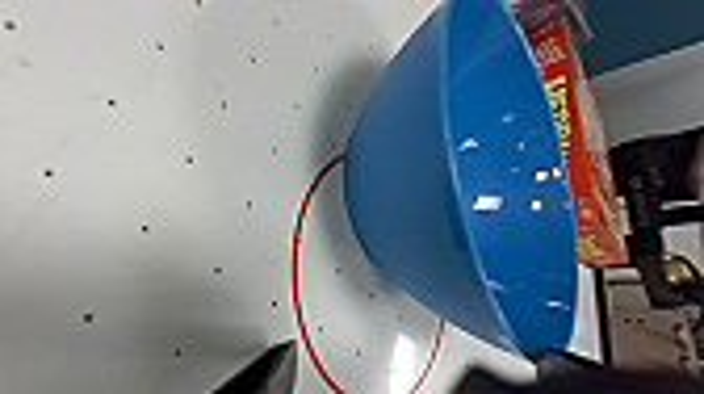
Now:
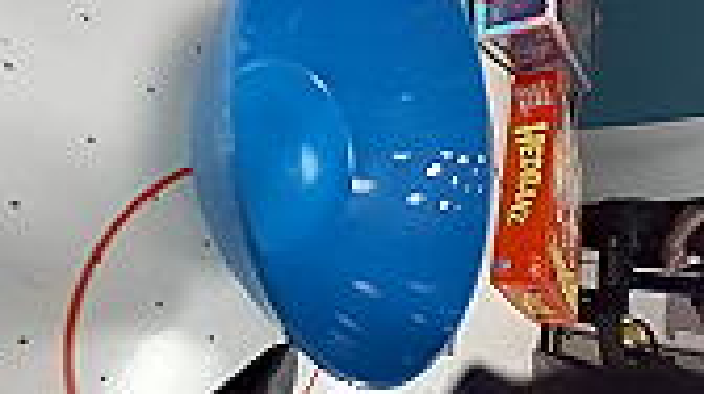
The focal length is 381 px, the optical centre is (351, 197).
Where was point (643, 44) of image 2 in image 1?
out of view
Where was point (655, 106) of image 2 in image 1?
[652, 42]
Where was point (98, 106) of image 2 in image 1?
[274, 125]
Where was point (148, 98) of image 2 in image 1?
[299, 113]
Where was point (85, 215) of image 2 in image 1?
[285, 208]
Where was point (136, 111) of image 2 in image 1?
[294, 124]
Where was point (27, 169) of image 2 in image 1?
[249, 178]
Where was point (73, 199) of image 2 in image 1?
[276, 196]
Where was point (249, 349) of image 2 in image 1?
[396, 303]
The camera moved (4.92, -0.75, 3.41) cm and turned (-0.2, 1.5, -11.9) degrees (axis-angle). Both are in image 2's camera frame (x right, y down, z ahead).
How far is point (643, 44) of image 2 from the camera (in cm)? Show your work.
In image 1: out of view, so can't triangulate
Depth by eye ≈ 120.0 cm
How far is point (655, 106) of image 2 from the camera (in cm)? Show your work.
In image 1: (652, 42)
Lens distortion: small
With the camera's turn undone = (652, 42) rotated by (0.2, -1.5, 11.9) degrees = (661, 107)
Disparity in x = 661 - 655 = 6 px, too small to triangulate
Depth by eye ≈ 127.2 cm
